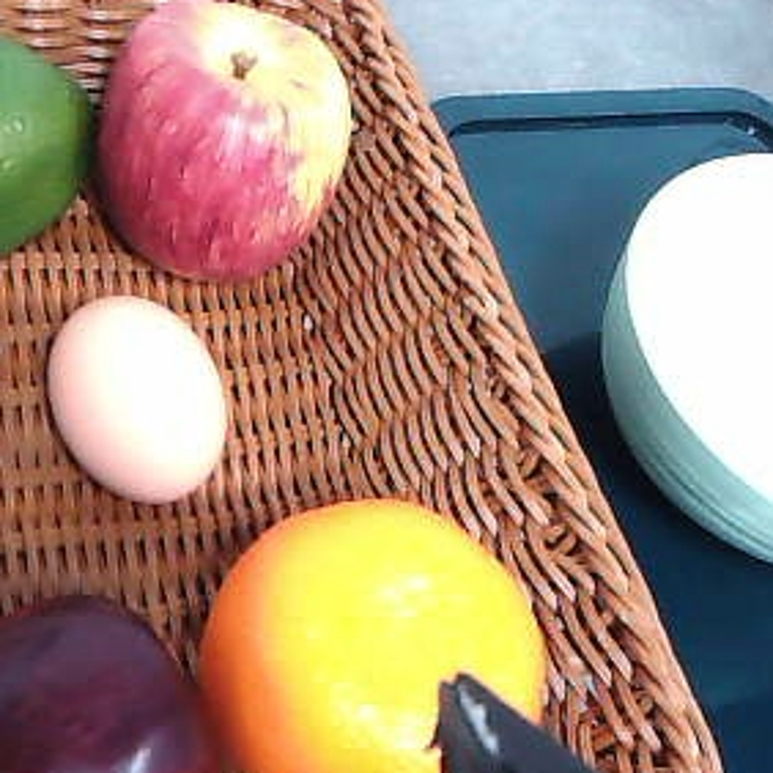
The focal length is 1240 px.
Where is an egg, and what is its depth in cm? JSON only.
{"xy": [135, 390], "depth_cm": 31.2}
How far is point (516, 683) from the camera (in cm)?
27.0
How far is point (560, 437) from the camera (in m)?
0.31
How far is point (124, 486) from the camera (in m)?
0.31
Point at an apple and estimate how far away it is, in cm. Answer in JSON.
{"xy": [226, 105], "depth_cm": 32.5}
